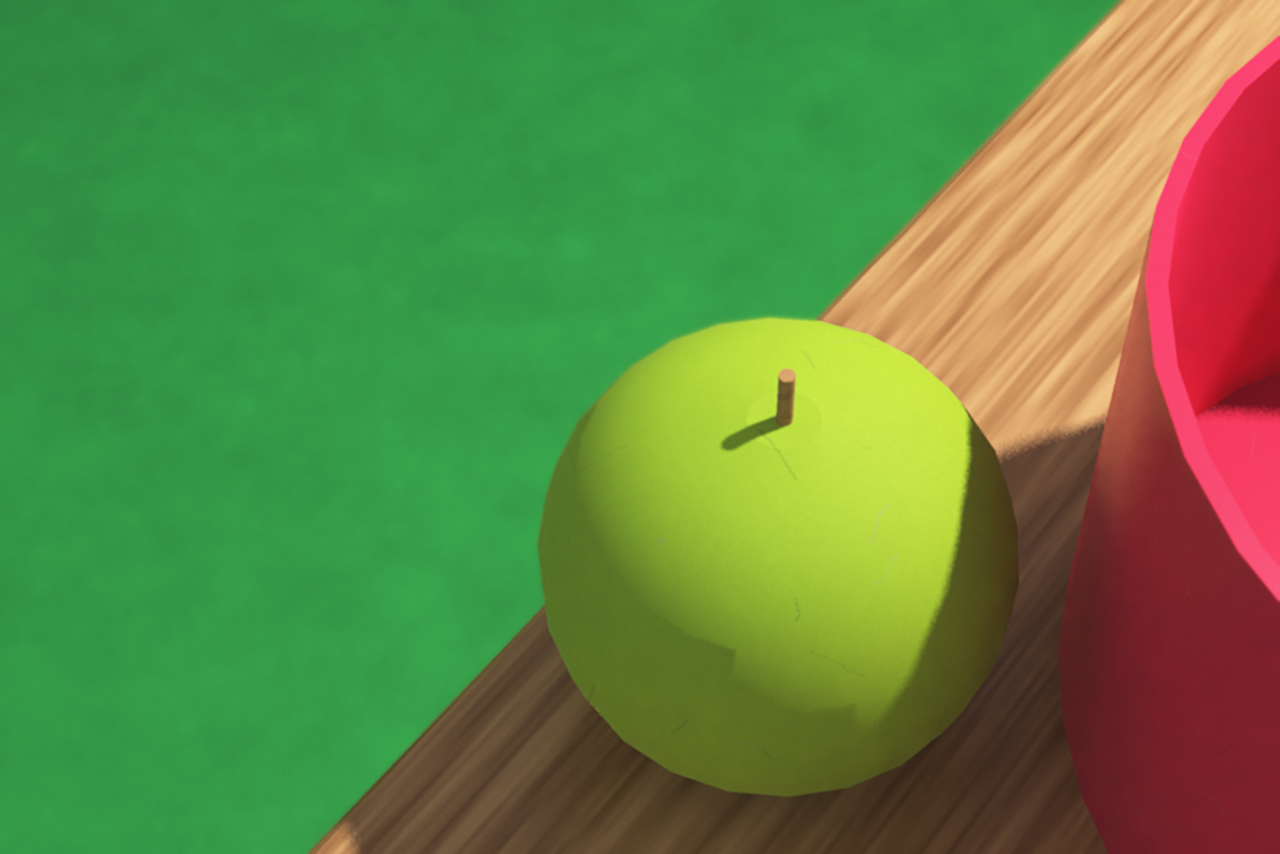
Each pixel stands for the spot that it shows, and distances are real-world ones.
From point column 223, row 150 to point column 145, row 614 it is 16.3 in.
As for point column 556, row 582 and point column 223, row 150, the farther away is point column 223, row 150.
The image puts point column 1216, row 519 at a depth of 9.1 in.
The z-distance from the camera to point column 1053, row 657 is 12.9 in.
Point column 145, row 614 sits 46.3 in from the camera.
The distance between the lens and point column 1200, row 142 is 10.7 in.
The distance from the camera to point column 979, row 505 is 10.9 in.
